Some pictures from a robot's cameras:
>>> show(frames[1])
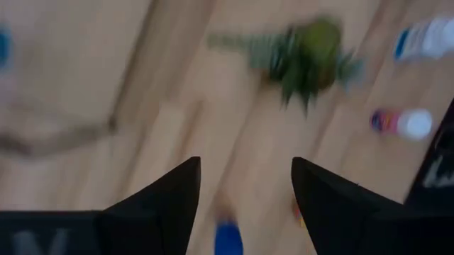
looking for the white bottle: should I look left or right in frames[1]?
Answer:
Right.
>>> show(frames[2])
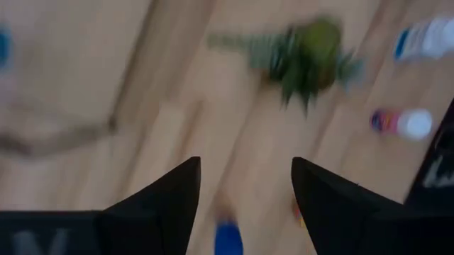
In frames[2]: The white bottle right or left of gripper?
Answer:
Right.
